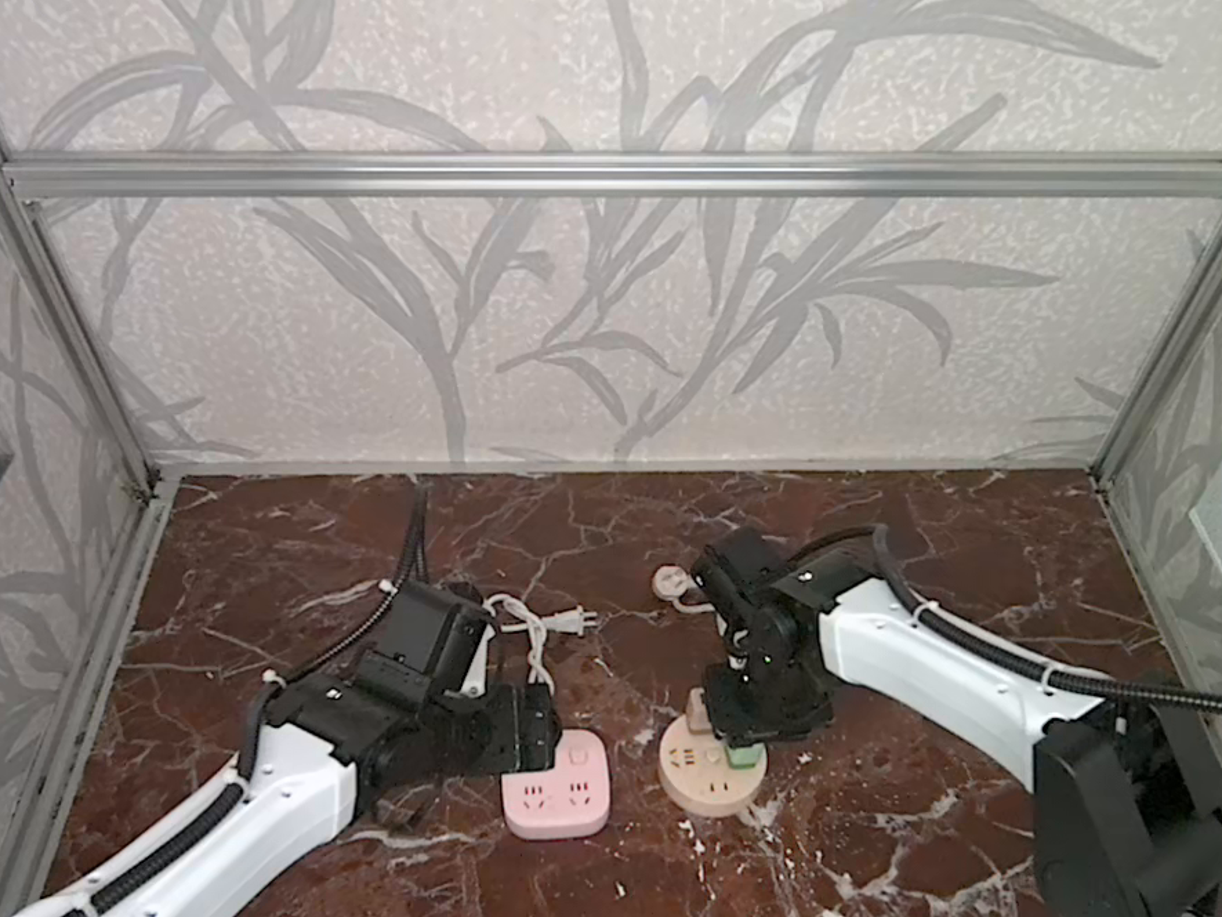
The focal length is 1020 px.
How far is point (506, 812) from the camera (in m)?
0.928
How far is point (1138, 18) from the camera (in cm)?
88.6
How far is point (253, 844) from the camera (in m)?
0.515
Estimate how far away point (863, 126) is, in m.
0.960
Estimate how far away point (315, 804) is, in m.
0.553
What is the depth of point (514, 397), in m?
1.214
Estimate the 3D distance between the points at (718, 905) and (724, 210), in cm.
67.1
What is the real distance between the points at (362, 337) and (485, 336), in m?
0.138
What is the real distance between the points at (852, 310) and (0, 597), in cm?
93.6
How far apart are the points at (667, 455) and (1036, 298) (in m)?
0.448
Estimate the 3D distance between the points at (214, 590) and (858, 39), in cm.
85.2
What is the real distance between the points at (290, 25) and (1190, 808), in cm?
89.8
